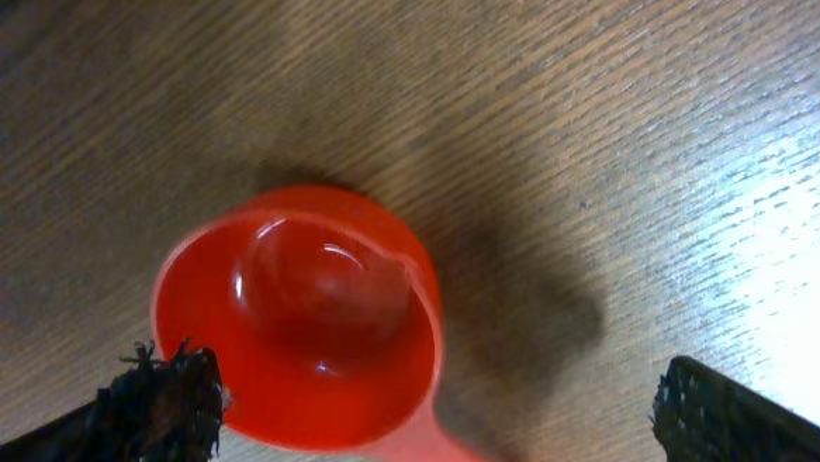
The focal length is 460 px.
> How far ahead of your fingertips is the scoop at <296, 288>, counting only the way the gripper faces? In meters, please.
About 0.03 meters
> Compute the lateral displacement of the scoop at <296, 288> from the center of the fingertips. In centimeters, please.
Left: 4 centimeters
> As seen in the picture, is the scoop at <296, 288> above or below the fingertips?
Above
